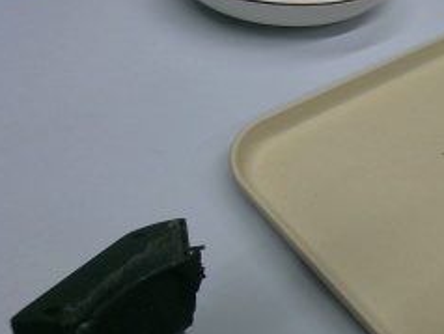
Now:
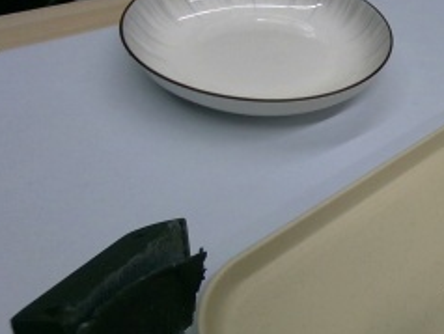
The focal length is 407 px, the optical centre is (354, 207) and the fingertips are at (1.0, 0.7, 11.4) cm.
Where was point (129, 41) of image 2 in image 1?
out of view
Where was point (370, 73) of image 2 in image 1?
out of view
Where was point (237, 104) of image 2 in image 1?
[255, 8]
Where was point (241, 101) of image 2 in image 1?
[259, 4]
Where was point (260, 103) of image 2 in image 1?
[276, 6]
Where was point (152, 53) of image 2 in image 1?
out of view
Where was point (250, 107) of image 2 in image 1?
[268, 11]
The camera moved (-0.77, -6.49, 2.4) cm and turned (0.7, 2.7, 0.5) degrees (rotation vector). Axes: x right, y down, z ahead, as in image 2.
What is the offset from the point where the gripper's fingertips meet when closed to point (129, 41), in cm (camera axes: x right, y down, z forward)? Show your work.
Same point in image 1: out of view, so can't triangulate
Estimated depth ≈ 25.4 cm
Right of the camera ≈ -14.2 cm
Down from the camera ≈ -10.5 cm
Offset = (right, down, depth) - fingertips = (-14.2, -10.5, 25.4) - (1.0, 0.7, 11.4) = (-15.2, -11.2, 14.0) cm
Would the fingertips close on that exact spot? no
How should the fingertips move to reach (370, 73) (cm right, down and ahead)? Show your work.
Same point in image 1: out of view, so can't triangulate
Estimated depth ≈ 28.1 cm
Right of the camera = (x - centre x) · depth / focal length = (370 - 354) · 28.1 / 407 = 1.1 cm
Down from the camera = (y - centre y) · depth / focal length = (73 - 207) · 28.1 / 407 = -9.3 cm
Offset = (right, down, depth) - fingertips = (1.1, -9.3, 28.1) - (1.0, 0.7, 11.4) = (0.1, -10.0, 16.7) cm
Would the fingertips close on that exact spot? no
